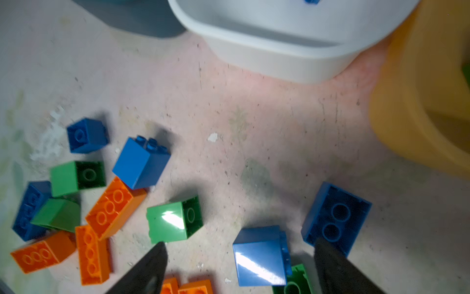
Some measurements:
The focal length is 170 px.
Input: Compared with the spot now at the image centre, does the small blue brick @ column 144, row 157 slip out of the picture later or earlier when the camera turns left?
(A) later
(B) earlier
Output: (A)
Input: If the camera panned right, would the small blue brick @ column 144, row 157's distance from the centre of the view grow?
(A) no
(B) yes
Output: (B)
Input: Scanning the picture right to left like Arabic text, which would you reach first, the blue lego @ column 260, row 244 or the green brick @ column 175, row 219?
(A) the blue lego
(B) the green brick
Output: (A)
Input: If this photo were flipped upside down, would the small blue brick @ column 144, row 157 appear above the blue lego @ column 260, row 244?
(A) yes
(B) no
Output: (B)
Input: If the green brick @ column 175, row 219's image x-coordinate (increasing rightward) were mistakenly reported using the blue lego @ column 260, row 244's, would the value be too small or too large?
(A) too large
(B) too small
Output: (A)
